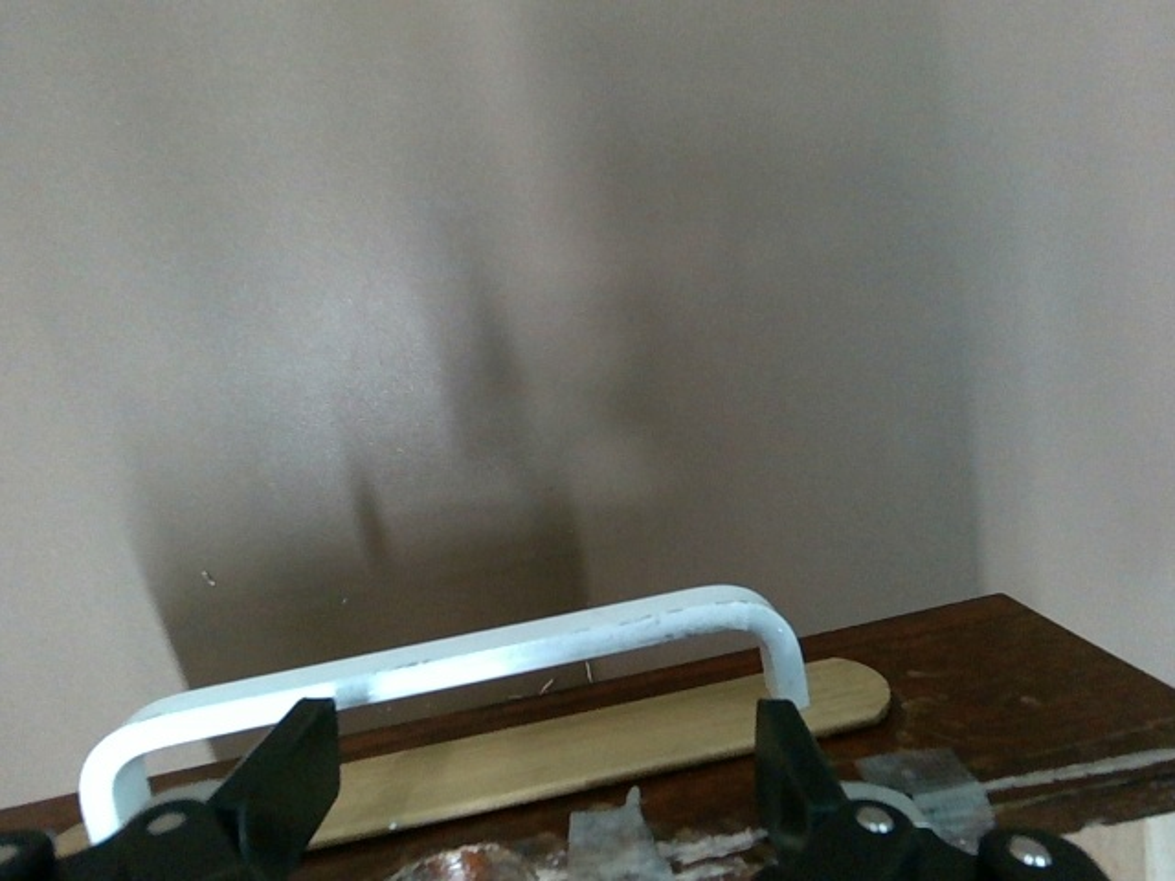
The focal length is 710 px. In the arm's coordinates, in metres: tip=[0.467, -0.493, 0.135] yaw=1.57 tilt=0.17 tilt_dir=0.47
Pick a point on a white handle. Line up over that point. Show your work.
White handle: pixel (112, 790)
Where the gripper would land: (541, 513)
Gap right in the picture ≈ -0.099 m
Gap up in the picture ≈ -0.012 m
Picture right, in the arm's axes = (cos(yaw), sin(yaw)) = (cos(1.57), sin(1.57)) = (0.001, 1.000)
Picture up, in the arm's axes = (-sin(yaw), cos(yaw)) = (-1.000, 0.001)
Move = gap right · picture right + gap up · picture up = -0.099 · (0.001, 1.000) + (-0.012) · (-1.000, 0.001) = (0.012, -0.099) m
Goal = tip + move = (0.467, -0.493) + (0.012, -0.099) = (0.479, -0.592) m
Distance to move = √(0.012² + (-0.099)²) = 0.100 m
Lined up before moving (within 0.02 m)? 0.100 ≥ 0.02, so no
